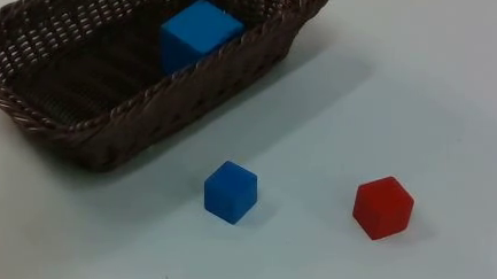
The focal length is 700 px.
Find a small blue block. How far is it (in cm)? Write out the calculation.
Position in the image: (232, 190)
Edges: (206, 178), (254, 206)
Apparent size = sqrt((254 - 206)**2 + (206 - 178)**2) = 56 px
Actual size ~ 4.3 cm
Depth = focal length * actual size / apparent size = 700 * 4.3 / 56 = 53.8 cm
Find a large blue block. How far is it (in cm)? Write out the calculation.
Position in the image: (199, 35)
Edges: (161, 55), (227, 13)
Apparent size = sqrt((227 - 161)**2 + (55 - 13)**2) = 78 px
Actual size ~ 6.4 cm
Depth = focal length * actual size / apparent size = 700 * 6.4 / 78 = 57.4 cm
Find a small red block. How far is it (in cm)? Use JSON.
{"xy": [385, 206], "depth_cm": 48.3}
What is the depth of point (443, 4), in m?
0.692
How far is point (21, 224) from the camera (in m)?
0.526
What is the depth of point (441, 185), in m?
0.533
